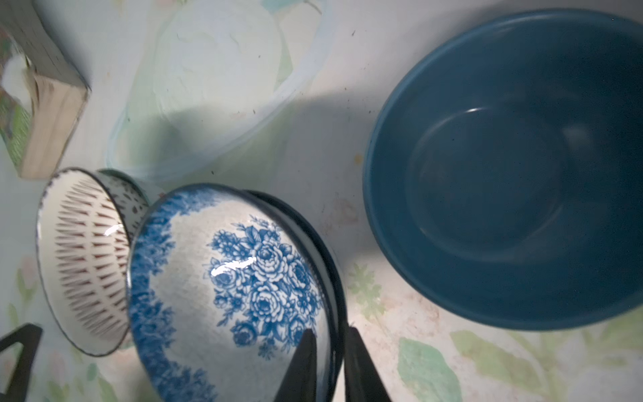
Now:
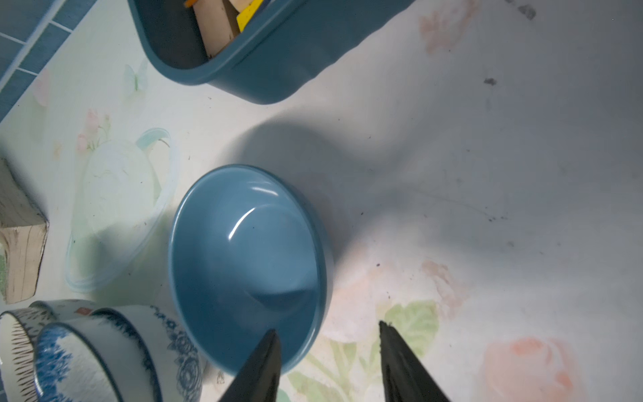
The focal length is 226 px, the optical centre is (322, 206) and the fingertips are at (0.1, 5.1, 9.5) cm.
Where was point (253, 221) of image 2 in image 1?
[455, 130]
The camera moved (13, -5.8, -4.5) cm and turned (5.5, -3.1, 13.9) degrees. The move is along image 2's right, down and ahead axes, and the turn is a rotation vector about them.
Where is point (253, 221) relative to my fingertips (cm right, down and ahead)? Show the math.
Same point in image 1: (455, 130)
Lens distortion: small
With the camera's turn undone = (455, 130) rotated by (-5.5, 3.1, -13.9) degrees = (447, 121)
Parallax in x = 447 - 253 = 194 px
Pixels from centre = 447 - 322 = 125 px
Depth = (focal length * move right - pixels from centre * move ahead) / parallax = (226 * 13 - 125 * (-4.5)) / 194 = (2938 - (-562.5)) / 194 = 3500.5 / 194 = 18.0 cm
Right of the camera = (x - centre x) * depth / focal length = (253 - 322) * 18.0 / 226 = -5.5 cm
Down from the camera = (y - centre y) * depth / focal length = (221 - 206) * 18.0 / 226 = 1.2 cm
Offset = (right, down, depth) - fingertips = (-5.5, 1.2, 18.0) - (0.1, 5.1, 9.5) = (-5.6, -3.9, 8.5) cm
Is that point where the fingertips would close? no
